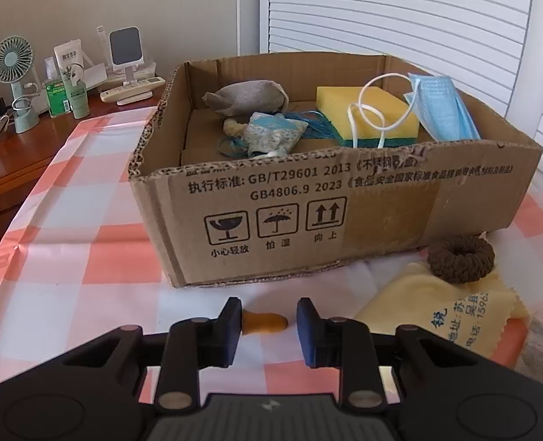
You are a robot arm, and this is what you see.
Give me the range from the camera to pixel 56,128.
about 497 mm

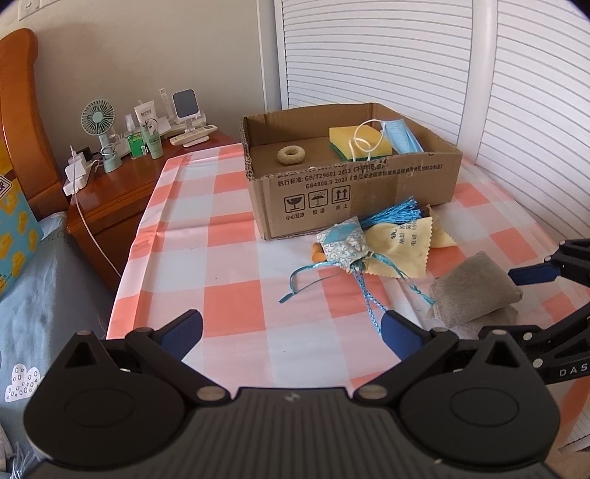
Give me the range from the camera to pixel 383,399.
about 54 mm

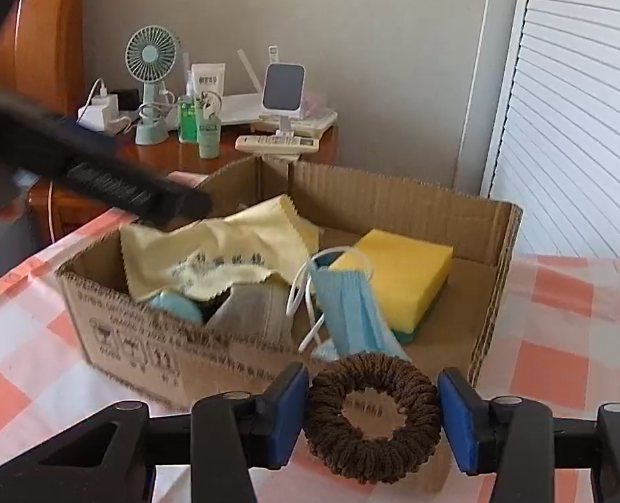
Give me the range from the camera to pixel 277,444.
about 94 mm

